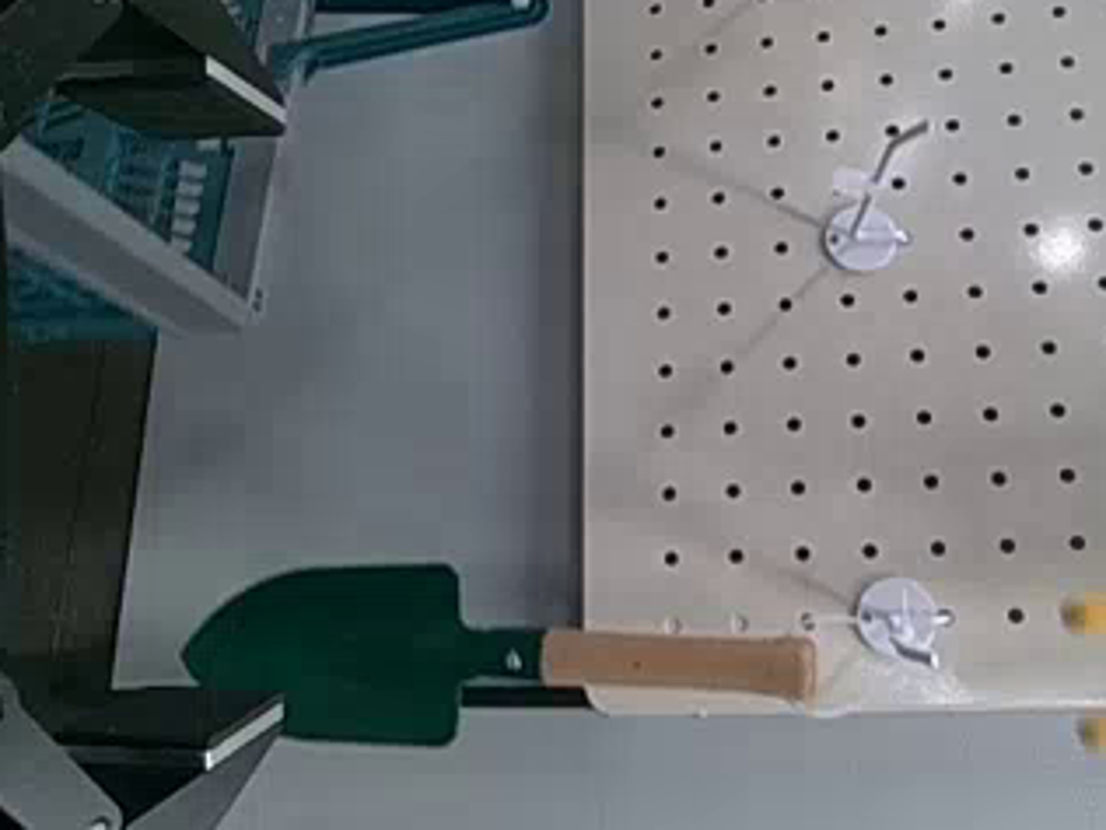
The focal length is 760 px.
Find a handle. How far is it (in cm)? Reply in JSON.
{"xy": [726, 663], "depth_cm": 24.0}
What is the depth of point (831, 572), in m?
0.330
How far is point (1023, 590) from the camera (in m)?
0.319
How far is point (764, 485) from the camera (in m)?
0.342
